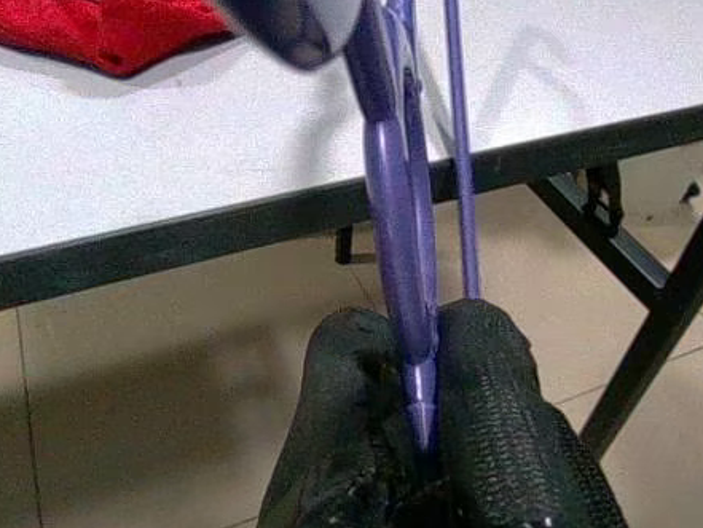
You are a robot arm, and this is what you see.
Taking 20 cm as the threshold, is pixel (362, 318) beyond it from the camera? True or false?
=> False
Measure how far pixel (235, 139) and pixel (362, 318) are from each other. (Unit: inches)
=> 4.7 in
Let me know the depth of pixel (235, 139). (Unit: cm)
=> 19.0 cm
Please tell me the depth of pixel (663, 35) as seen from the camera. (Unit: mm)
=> 261 mm
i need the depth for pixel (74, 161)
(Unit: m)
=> 0.179 m
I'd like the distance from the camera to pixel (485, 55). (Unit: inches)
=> 9.3 in
